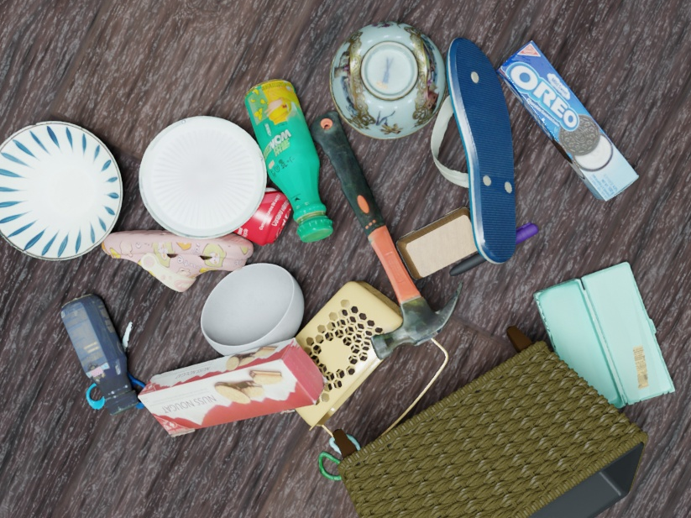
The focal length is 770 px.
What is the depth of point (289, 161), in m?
0.95
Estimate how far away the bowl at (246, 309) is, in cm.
100.0
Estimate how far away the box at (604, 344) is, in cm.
103.5
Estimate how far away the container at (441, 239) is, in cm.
101.6
